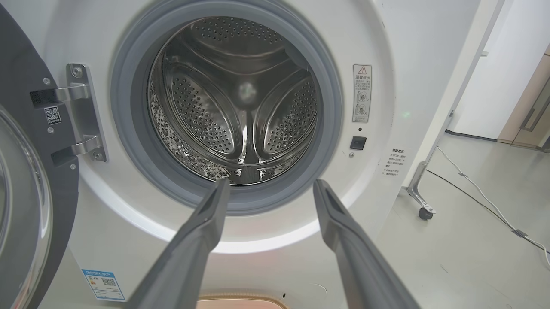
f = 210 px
Is pixel [370, 166] farther from the camera than pixel [89, 254], or is it the other way around? -> pixel [89, 254]
Is pixel [81, 102] farther from the camera than pixel [479, 124], or is it the other way around? -> pixel [479, 124]
Is pixel [413, 229] farther from the camera than pixel [327, 11], or is it the other way around? -> pixel [413, 229]
Distance from camera to pixel [124, 107]: does it exceed 20 cm? True or false? -> True.
Please give distance of pixel [327, 11] from pixel [479, 124]. Use cm. A rough figure will do. -> 323
